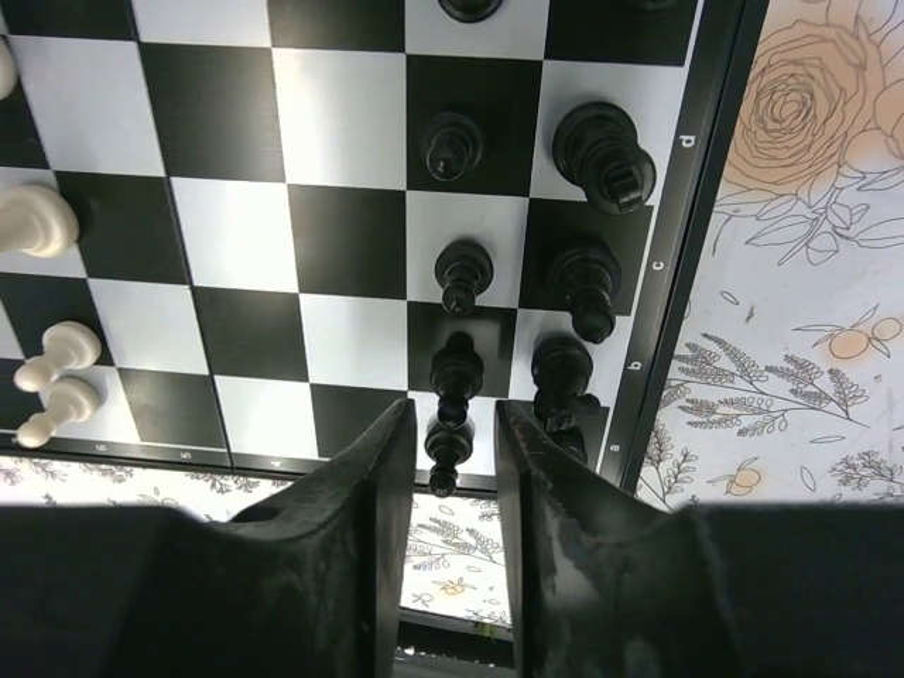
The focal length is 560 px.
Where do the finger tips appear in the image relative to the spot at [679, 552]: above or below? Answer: above
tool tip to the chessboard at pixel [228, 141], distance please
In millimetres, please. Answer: 91 mm
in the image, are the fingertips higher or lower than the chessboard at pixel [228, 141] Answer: lower
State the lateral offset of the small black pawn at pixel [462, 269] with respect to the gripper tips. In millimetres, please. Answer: 3 mm right
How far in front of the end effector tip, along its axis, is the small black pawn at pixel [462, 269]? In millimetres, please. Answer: 26 mm
